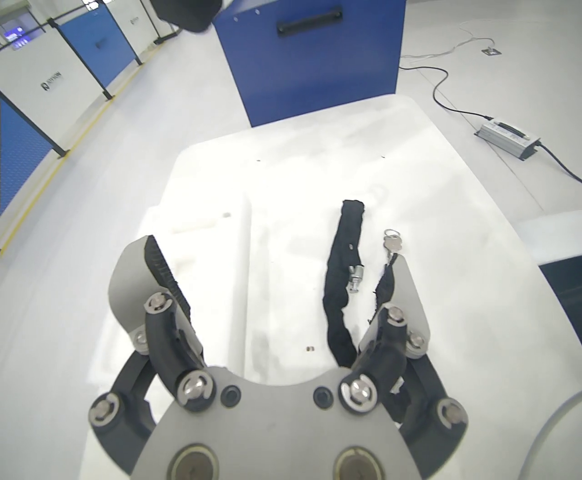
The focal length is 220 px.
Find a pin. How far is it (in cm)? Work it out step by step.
Position in the image: (358, 274)
Edge pixels: (356, 265), (356, 292)
Size in the image = 292 − 265 = 27 px
Physical size ≈ 3.4 cm
Distance from the camera = focal length × physical size ÷ size in the image = 220 × 3.4 ÷ 27 = 27.7 cm
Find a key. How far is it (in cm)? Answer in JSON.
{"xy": [391, 243], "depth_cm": 30.2}
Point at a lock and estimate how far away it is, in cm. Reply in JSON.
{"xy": [339, 272], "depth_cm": 27.8}
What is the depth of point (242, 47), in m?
0.481
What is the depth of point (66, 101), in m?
2.611
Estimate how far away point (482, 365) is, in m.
0.206
